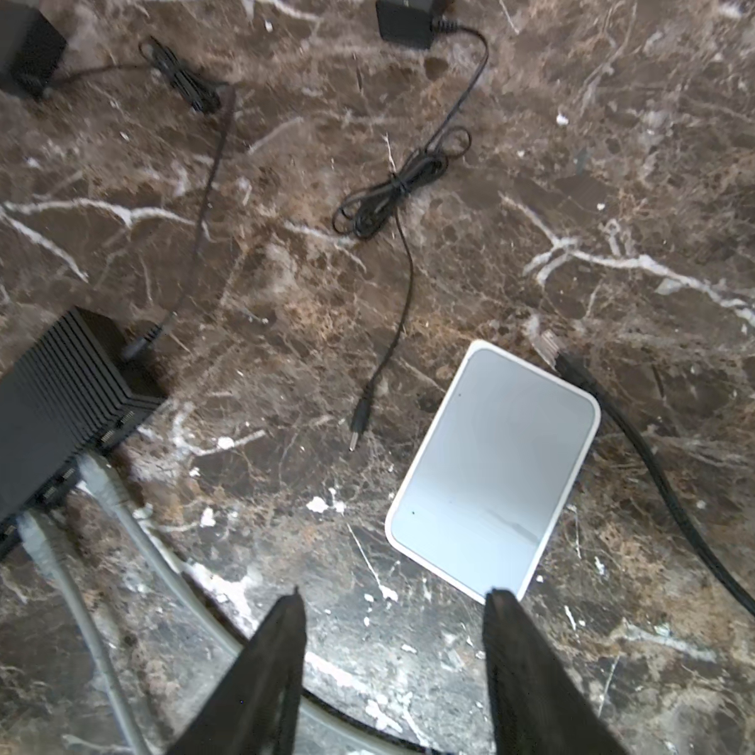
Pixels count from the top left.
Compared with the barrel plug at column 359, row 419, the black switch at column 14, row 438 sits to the left in the photo.
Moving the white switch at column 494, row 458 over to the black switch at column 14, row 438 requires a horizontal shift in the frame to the left.
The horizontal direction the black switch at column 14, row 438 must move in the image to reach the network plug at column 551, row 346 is right.
